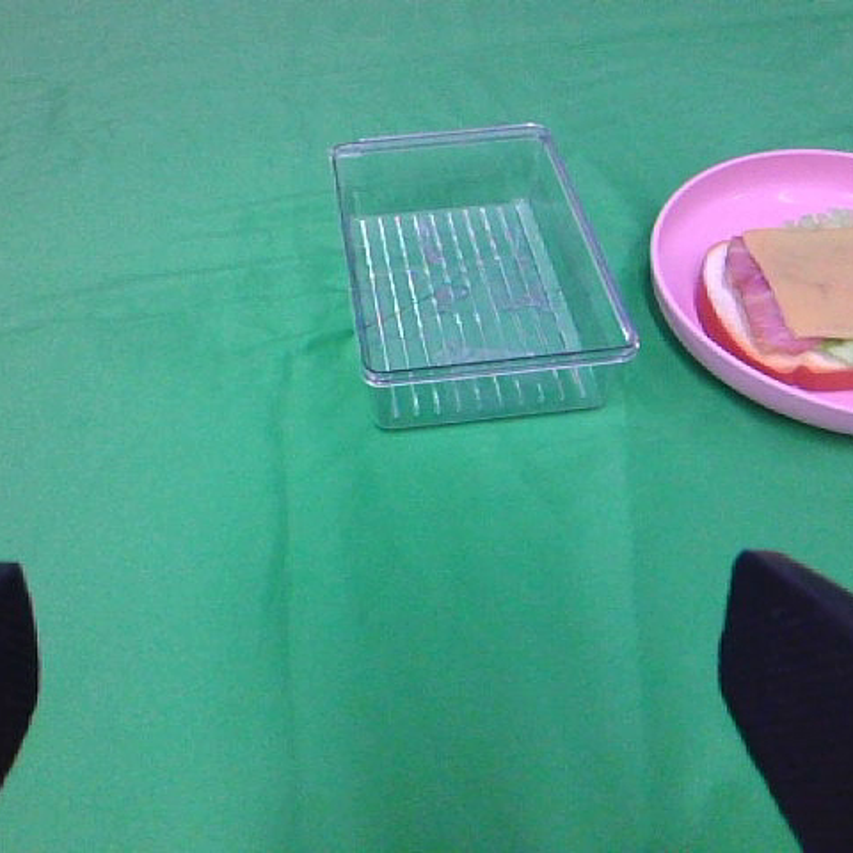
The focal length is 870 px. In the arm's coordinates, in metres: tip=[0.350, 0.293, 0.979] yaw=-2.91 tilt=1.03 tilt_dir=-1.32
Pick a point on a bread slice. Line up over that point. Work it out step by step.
Bread slice: pixel (813, 372)
Where the gripper would land: below the image
Offset right in the image ≈ 0.215 m
Offset up in the image ≈ 0.228 m
Image right, in the arm's axes = (cos(yaw), sin(yaw)) = (cos(-2.91), sin(-2.91)) = (-0.973, -0.230)
Image up, in the arm's axes = (-sin(yaw), cos(yaw)) = (0.230, -0.973)
Move = offset right × image right + offset up × image up = 0.215 × (-0.973, -0.230) + 0.228 × (0.230, -0.973) = (-0.157, -0.271) m
New position = tip + move = (0.350, 0.293) + (-0.157, -0.271) = (0.193, 0.022) m
Distance to move = √((-0.157)² + (-0.271)²) = 0.313 m
Lined up to begin with (within 0.02 m)? 0.313 ≥ 0.02, so no
